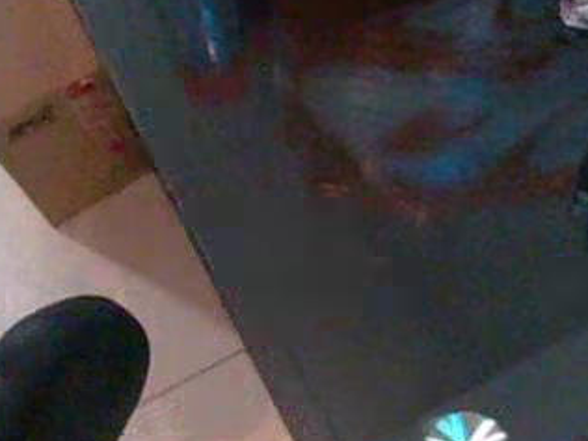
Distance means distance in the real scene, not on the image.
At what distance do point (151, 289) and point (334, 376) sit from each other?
64.9 cm

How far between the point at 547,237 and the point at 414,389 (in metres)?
0.085

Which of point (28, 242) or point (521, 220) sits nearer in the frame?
point (521, 220)

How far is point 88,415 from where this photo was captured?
8.2cm

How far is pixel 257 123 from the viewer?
35.1 centimetres

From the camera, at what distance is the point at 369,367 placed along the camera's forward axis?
11.55 inches

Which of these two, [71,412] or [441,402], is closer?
[71,412]

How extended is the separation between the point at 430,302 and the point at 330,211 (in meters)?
0.059

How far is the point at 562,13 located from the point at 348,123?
0.113 m

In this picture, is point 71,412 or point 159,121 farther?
point 159,121

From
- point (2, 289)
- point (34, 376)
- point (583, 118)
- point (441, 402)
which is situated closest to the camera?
point (34, 376)

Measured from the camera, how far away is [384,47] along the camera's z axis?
360 millimetres

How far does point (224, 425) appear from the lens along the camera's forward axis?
835 millimetres

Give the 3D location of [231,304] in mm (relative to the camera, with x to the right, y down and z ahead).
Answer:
(-27, 36, 312)

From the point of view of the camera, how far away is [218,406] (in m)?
0.846

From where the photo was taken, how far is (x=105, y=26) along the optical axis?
389 mm

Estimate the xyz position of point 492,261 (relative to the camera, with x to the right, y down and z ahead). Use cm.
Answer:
(8.1, 1.8, 30.7)

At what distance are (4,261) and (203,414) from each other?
1.063 ft

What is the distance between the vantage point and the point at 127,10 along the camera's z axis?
392 millimetres

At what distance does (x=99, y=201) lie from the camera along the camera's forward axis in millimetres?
985

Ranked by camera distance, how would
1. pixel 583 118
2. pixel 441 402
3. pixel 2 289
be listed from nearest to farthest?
pixel 441 402
pixel 583 118
pixel 2 289

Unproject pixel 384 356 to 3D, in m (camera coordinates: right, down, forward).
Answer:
(0.035, 0.055, 0.295)

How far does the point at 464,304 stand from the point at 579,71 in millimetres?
124
